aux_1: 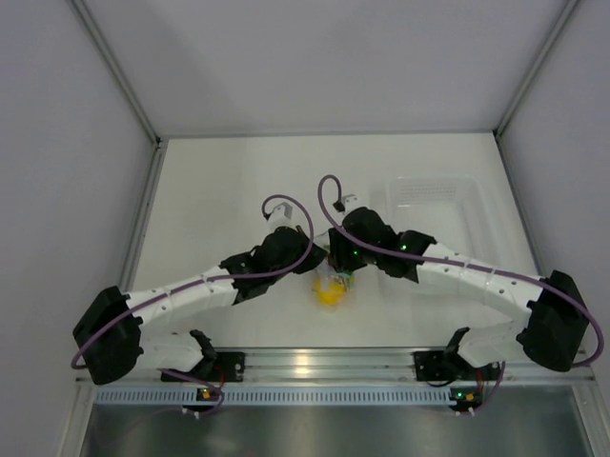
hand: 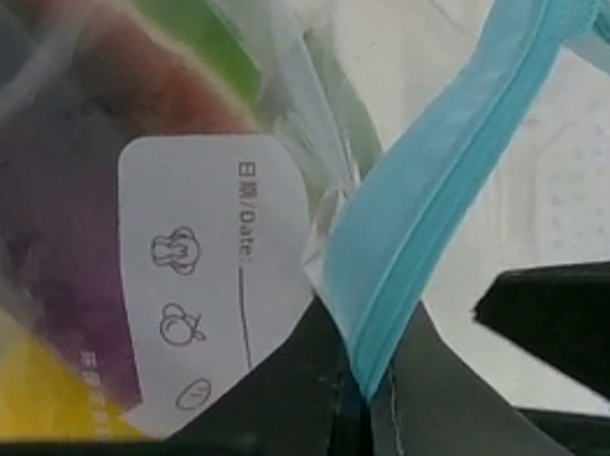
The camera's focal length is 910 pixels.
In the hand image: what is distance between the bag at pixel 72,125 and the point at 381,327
4.7 inches
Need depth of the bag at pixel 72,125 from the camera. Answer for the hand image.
8.2 inches
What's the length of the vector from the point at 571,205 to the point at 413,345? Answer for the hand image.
11.0 inches
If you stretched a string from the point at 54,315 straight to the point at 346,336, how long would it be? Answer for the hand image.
4.3 inches
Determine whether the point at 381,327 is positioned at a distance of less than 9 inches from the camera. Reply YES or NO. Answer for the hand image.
YES
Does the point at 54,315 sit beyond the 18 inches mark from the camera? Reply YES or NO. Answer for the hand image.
NO
